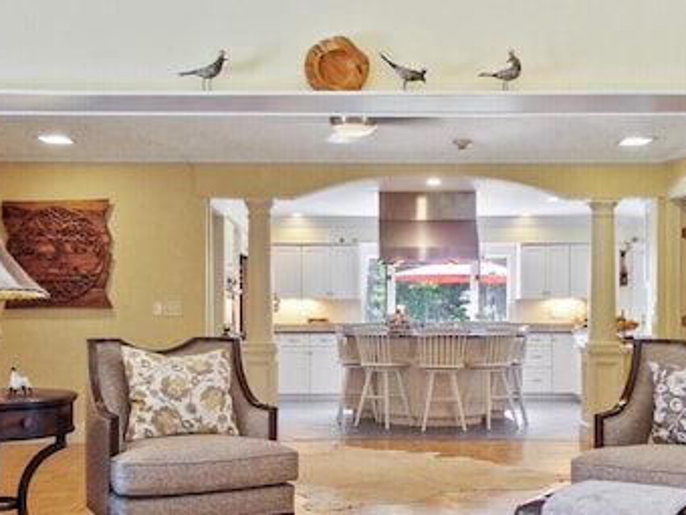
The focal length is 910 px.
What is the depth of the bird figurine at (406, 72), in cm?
374.4
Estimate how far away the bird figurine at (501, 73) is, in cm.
376.8
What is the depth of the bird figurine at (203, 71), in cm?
376.6
